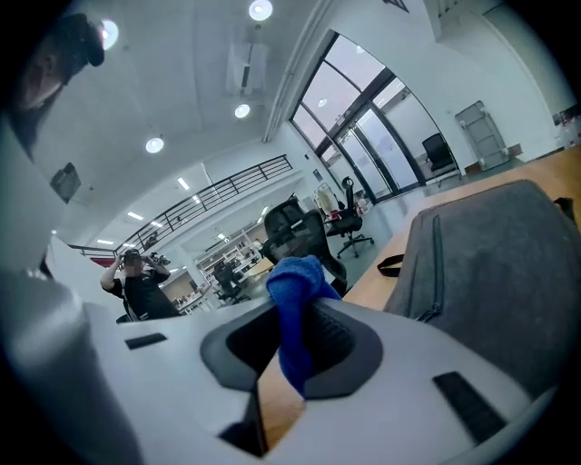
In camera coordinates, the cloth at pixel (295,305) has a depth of 0.09 meters.
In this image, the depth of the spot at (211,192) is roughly 4.58 meters.
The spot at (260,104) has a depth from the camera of 4.01 meters.
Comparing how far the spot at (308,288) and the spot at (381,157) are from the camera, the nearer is the spot at (308,288).
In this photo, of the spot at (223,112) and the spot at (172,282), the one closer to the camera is the spot at (223,112).
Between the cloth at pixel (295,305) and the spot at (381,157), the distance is 4.30 meters.
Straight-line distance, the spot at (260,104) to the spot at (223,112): 1.36 meters.
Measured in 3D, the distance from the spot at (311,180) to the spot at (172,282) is 7.26 meters.
